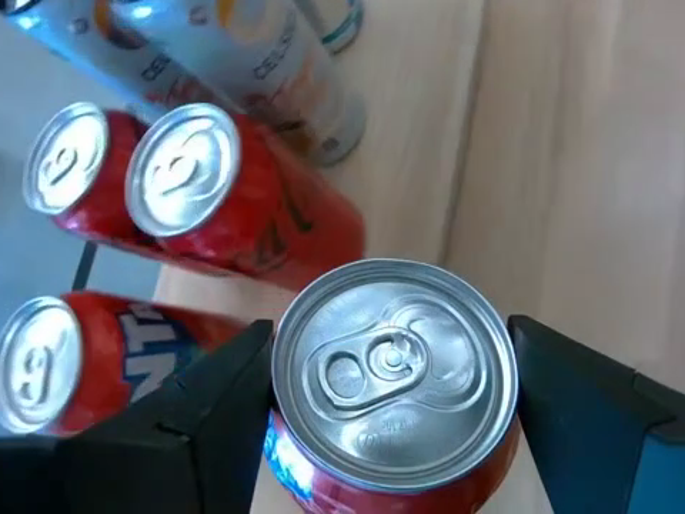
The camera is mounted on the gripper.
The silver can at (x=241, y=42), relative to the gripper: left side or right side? Left.
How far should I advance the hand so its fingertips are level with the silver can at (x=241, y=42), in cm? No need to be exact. I'd say 11 cm.
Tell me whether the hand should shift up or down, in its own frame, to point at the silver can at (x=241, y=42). It's up.
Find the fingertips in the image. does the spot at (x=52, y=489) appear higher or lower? The spot at (x=52, y=489) is lower in the image.
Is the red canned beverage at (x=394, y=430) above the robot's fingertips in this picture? No.
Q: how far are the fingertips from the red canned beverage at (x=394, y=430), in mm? 25 mm in a straight line.
